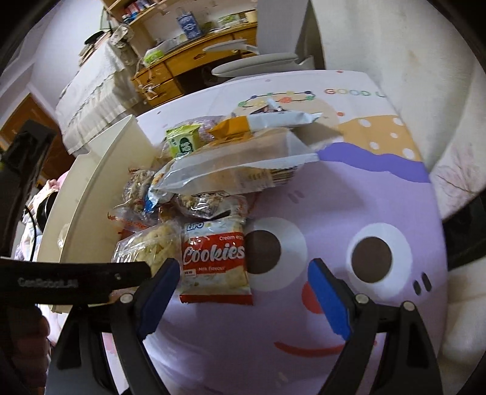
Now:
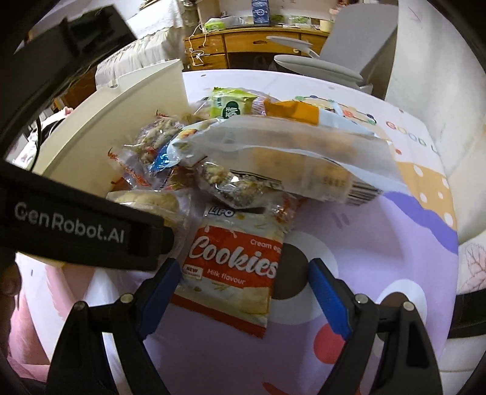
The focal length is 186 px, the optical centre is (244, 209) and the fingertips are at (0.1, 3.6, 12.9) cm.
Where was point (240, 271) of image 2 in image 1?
[219, 261]
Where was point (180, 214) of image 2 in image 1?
[173, 237]
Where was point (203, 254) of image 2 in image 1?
[192, 259]
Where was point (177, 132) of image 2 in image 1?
[151, 179]
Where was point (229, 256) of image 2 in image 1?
[209, 254]
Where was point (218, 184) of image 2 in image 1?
[192, 206]
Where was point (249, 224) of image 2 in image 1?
[215, 227]
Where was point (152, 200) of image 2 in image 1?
[155, 234]
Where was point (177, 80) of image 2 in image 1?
[137, 134]
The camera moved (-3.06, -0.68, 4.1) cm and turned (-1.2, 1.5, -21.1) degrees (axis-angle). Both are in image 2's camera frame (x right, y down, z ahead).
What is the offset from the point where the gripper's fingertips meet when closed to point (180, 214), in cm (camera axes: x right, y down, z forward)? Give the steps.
In image 1: (173, 237)
Lens distortion: too large to triangulate
Estimated depth ≈ 12.4 cm
Right of the camera = (x − centre x) × depth / focal length = (180 − 244) × 12.4 / 186 = -4.3 cm
Down from the camera = (y − centre y) × depth / focal length = (214 − 209) × 12.4 / 186 = 0.3 cm
From the fingertips = (right, down, depth) − fingertips = (-4.3, 0.3, 12.4) − (0.1, 3.6, 12.9) = (-4.4, -3.3, -0.5) cm
If I closed now, would that point be between the fingertips? no
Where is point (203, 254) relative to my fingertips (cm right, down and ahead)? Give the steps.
In image 1: (192, 259)
Lens distortion: too large to triangulate
Estimated depth ≈ 11.6 cm
Right of the camera = (x − centre x) × depth / focal length = (203 − 244) × 11.6 / 186 = -2.6 cm
Down from the camera = (y − centre y) × depth / focal length = (254 − 209) × 11.6 / 186 = 2.8 cm
From the fingertips = (right, down, depth) − fingertips = (-2.6, 2.8, 11.6) − (0.1, 3.6, 12.9) = (-2.7, -0.8, -1.3) cm
If I closed now, would that point be between the fingertips? maybe
